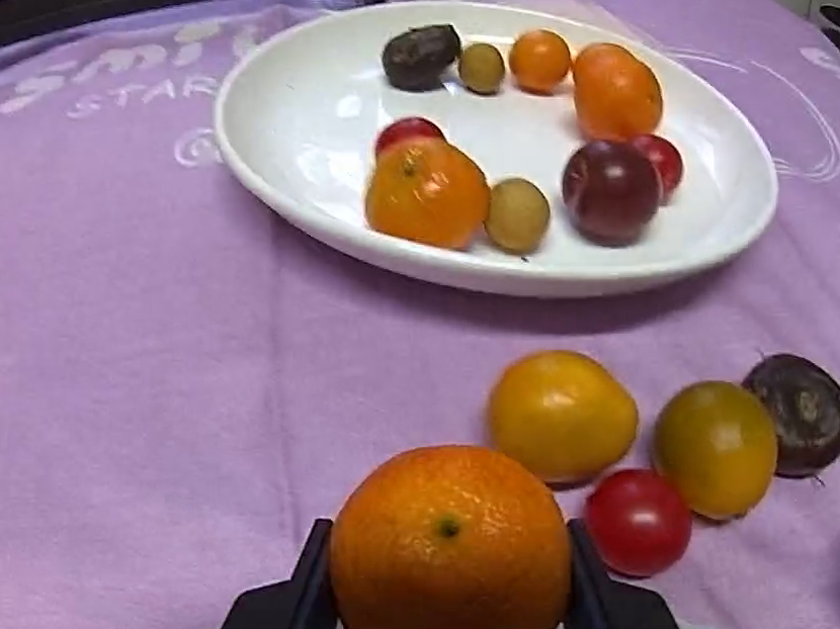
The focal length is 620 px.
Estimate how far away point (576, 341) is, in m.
0.215
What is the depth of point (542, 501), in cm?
10.5
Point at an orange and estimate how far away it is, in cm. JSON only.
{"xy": [447, 551], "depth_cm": 9.6}
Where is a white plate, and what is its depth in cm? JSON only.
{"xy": [302, 113], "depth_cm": 27.9}
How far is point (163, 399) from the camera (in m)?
0.184
